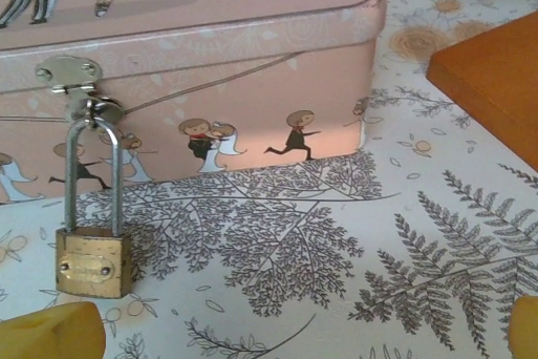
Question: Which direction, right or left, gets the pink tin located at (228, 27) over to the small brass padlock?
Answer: Left.

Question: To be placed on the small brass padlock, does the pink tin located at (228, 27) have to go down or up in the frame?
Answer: Down.

